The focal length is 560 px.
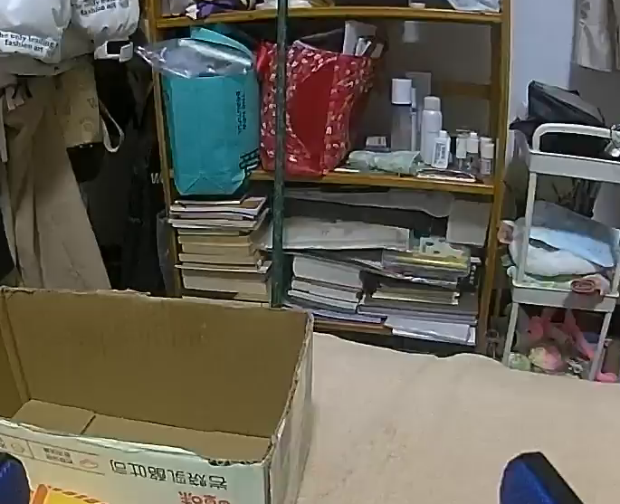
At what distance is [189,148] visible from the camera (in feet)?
3.52

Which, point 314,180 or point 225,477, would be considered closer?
point 225,477

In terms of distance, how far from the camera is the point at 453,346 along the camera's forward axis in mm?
1167

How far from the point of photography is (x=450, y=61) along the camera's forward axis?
120.0 centimetres

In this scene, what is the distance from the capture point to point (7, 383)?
15.45 inches

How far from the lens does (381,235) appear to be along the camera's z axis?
114.4cm

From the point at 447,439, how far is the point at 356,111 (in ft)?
2.61

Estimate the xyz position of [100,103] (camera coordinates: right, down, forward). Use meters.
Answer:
(-0.458, -0.336, 1.149)

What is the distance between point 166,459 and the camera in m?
0.23

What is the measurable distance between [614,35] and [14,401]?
1204 millimetres

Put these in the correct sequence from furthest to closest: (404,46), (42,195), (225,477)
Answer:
1. (404,46)
2. (42,195)
3. (225,477)

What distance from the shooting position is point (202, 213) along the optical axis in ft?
3.73

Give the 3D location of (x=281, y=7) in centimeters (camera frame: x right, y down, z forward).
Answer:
(-4.5, -44.8, 95.6)

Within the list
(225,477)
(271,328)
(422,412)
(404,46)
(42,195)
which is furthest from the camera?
(404,46)

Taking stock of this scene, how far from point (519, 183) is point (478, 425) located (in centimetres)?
75.0

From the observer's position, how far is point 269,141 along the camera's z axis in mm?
1083

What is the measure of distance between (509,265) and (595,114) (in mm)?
315

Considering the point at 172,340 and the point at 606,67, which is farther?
the point at 606,67

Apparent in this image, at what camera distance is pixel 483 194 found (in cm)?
108.2

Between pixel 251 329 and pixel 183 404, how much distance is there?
88 mm

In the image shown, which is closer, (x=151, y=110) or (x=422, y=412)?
(x=422, y=412)

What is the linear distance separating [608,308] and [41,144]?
3.740 feet

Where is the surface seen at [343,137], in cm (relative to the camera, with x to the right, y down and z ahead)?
(6.7, -22.4, 107.6)
